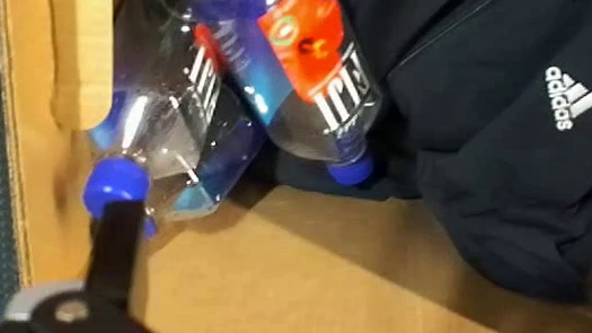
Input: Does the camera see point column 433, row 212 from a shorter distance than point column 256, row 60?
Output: nope
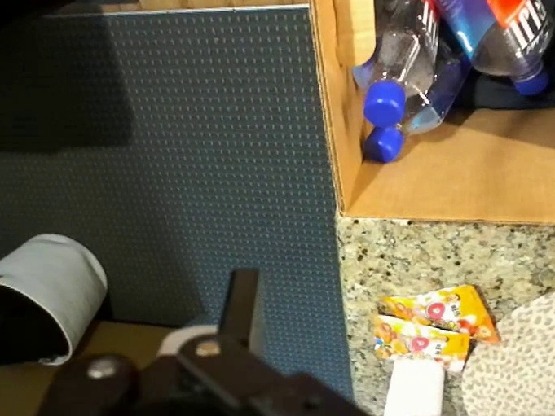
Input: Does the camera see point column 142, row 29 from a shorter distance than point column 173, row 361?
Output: nope
